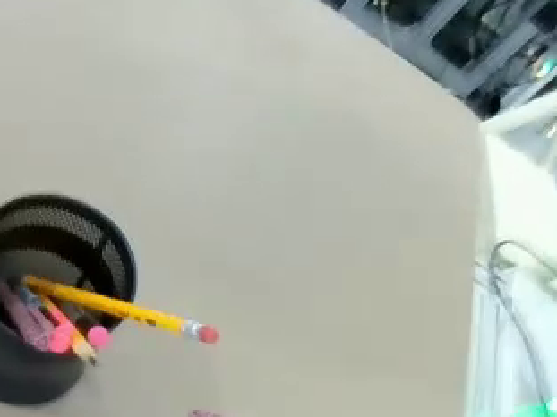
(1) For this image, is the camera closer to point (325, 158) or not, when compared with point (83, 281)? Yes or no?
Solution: no
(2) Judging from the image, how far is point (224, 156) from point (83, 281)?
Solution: 207 millimetres
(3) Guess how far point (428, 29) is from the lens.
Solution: 2342 millimetres
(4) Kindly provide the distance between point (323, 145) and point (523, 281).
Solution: 439 millimetres
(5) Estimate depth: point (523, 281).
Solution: 875 millimetres
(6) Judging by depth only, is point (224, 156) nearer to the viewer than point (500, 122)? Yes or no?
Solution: yes
